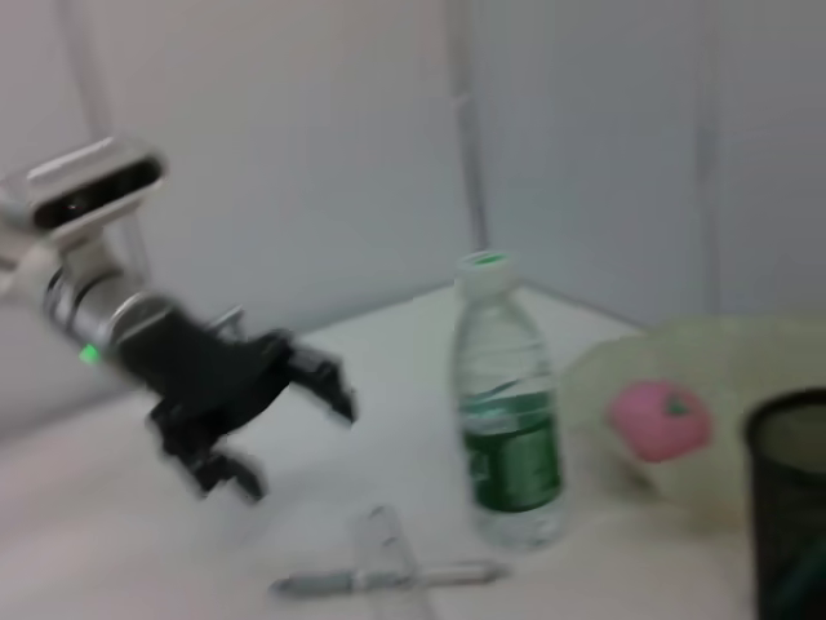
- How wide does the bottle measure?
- 5.6 cm
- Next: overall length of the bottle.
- 18.2 cm
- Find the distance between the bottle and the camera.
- 44.2 cm
